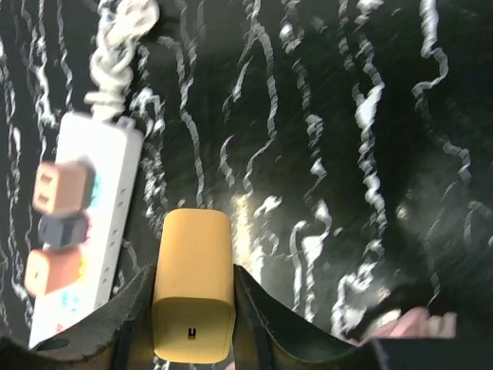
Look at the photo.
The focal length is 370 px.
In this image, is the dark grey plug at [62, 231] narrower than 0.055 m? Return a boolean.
true

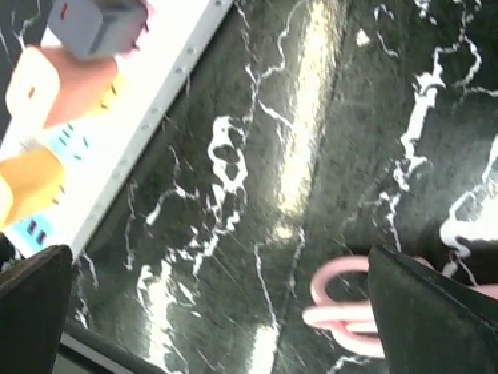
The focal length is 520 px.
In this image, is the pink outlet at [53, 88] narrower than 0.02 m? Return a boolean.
false

